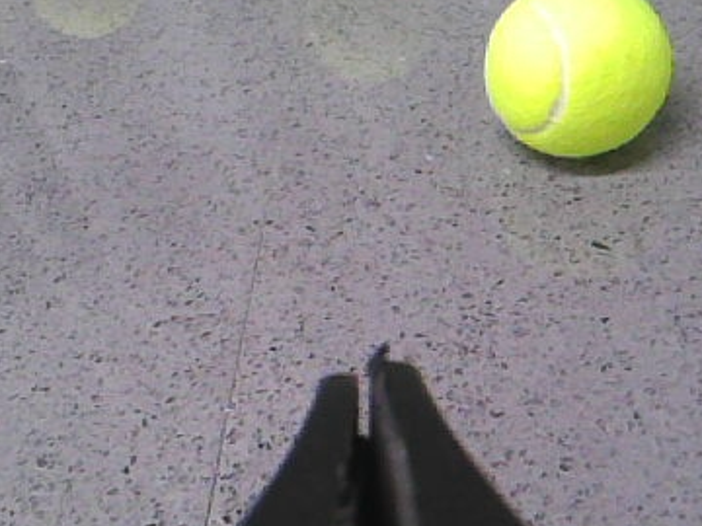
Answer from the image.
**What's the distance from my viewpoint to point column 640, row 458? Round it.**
From the viewpoint of this photo, point column 640, row 458 is 27 cm away.

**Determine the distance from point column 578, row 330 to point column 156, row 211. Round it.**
The Euclidean distance from point column 578, row 330 to point column 156, row 211 measures 17 cm.

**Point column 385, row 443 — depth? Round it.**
Point column 385, row 443 sits 10 cm from the camera.

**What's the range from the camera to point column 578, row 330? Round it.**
Point column 578, row 330 appears at a camera distance of 31 cm.

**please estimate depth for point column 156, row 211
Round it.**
Point column 156, row 211 sits 38 cm from the camera.

